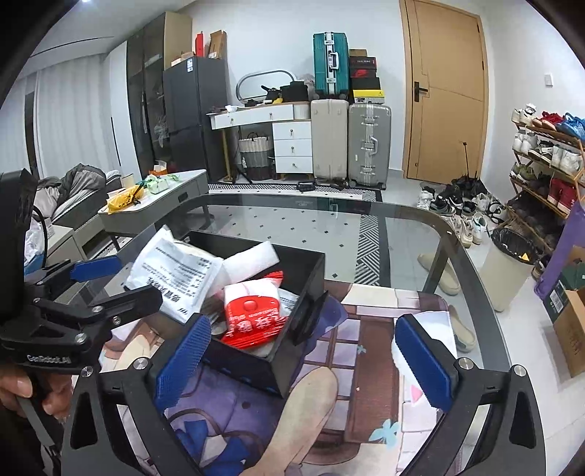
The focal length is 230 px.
<question>Measure the straight-line distance from the surface at (265, 346) to the surface at (429, 245).</question>
<answer>36.6 centimetres.</answer>
<question>need distance the surface at (495, 249) to the surface at (413, 408)</question>
<answer>85.0 centimetres.</answer>
<question>How far back from the lens is the surface at (401, 428)?</question>
<answer>13.0 centimetres.</answer>
<question>camera to the surface at (413, 408) distance pls</question>
<answer>14.4 centimetres.</answer>
<question>Depth ordering question: the surface at (495, 249) in front of the surface at (429, 245) relative to the camera?</question>
<answer>No.</answer>
<question>Give the depth of the surface at (400, 132) relative to the camera.</question>
<answer>185.4 centimetres.</answer>
<question>From this vantage point, how far off is the surface at (317, 398)?</question>
<answer>16.3 centimetres.</answer>
<question>Could you estimate how far the surface at (265, 346) is from the camera?</question>
<answer>16.4 centimetres.</answer>
